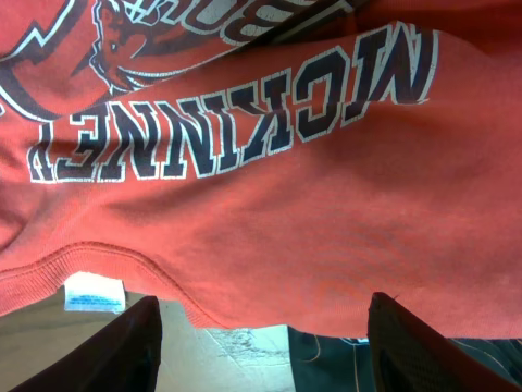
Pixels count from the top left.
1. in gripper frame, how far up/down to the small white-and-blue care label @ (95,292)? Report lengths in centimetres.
Down: 5.7 centimetres
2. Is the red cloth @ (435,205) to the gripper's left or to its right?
Right
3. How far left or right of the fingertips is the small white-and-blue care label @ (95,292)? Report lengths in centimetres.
Left: 9.1 centimetres
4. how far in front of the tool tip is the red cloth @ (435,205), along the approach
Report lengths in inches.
2.9 inches
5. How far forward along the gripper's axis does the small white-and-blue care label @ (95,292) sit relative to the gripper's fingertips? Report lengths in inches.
3.1 inches
